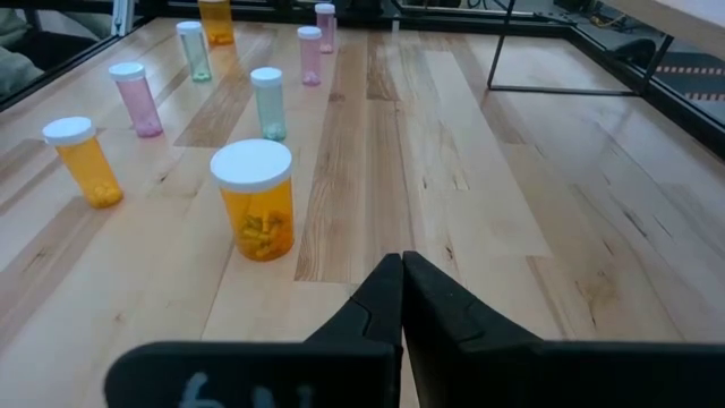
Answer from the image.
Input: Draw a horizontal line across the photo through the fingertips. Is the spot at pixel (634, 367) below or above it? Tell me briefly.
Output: The spot at pixel (634, 367) appears below the fingertips in the photo.
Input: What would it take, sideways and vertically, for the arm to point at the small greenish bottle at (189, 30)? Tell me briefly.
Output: Just 208 millimeters to the left and 96 millimeters up.
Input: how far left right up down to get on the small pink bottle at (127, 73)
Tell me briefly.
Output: Approximately 212 millimeters to the left and 52 millimeters up.
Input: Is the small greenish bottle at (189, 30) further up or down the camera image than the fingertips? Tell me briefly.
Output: The small greenish bottle at (189, 30) is further up in the camera image.
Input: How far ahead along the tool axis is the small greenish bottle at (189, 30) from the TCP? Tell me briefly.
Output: Something like 346 millimeters.
